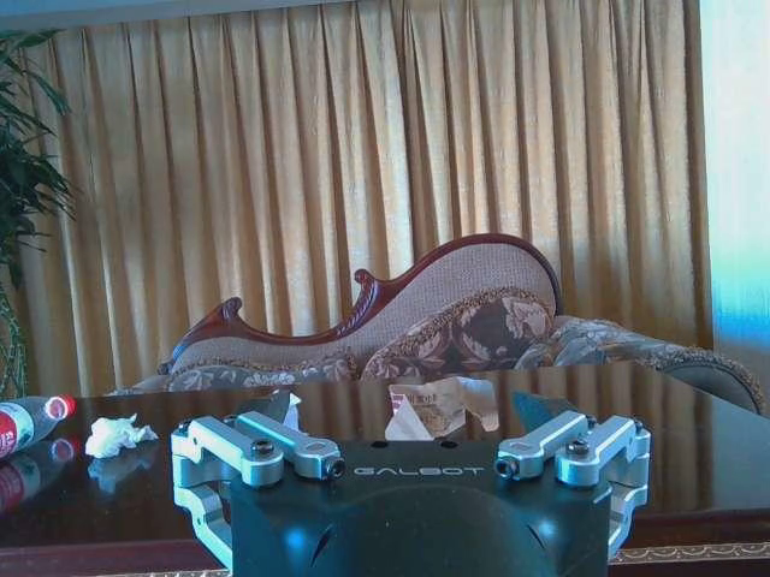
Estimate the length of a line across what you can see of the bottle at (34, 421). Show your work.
True size ≈ 5.6 cm
Edge pixels: (29, 397), (39, 439)
Size in the image = √((39 - 29)² + (439 - 397)²) = 43 px
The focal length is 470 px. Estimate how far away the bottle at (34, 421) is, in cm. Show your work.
Distance = focal length · true size / size in the image = 470 · 5.6 / 43 = 61.2 cm
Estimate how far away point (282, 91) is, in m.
2.463
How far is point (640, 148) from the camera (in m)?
2.475
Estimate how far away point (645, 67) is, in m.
2.448
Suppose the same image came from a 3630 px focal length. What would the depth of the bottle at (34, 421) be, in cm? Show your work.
Distance = focal length · true size / size in the image = 3630 · 5.6 / 43 = 472.7 cm
